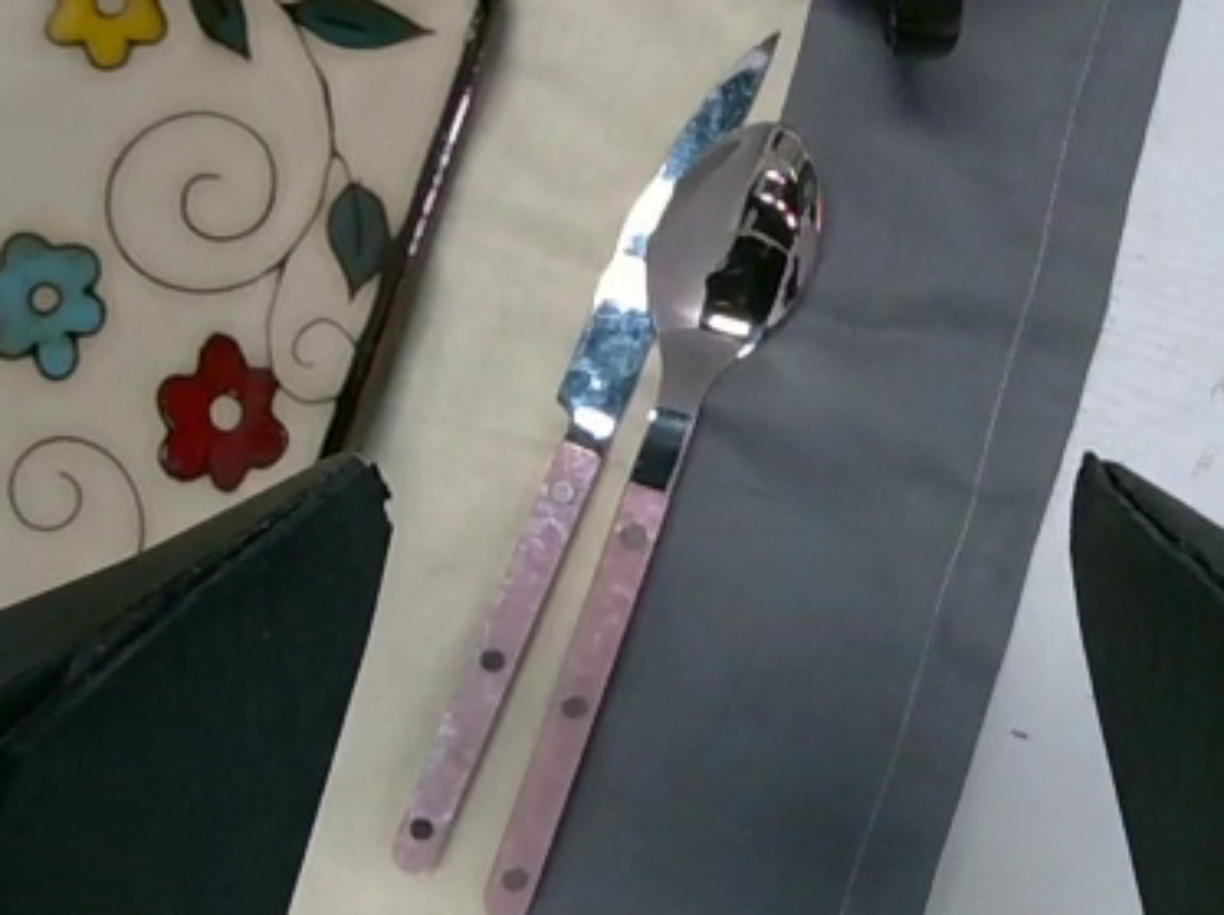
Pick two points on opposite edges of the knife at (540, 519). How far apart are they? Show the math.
Actual size ≈ 21.8 cm
Edge pixels: (398, 864), (723, 79)
Size in pixels = √((723 − 398)² + (864 − 79)²) = 850 px
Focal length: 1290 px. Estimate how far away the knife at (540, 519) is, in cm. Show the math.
Depth = focal length × actual size ÷ size in pixels = 1290 × 21.8 ÷ 850 = 33.1 cm
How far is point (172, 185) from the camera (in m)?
0.332
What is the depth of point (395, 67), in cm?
32.8
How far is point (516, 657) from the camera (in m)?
0.329
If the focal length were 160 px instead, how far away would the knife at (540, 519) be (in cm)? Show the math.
Depth = focal length × actual size ÷ size in pixels = 160 × 21.8 ÷ 850 = 4.1 cm
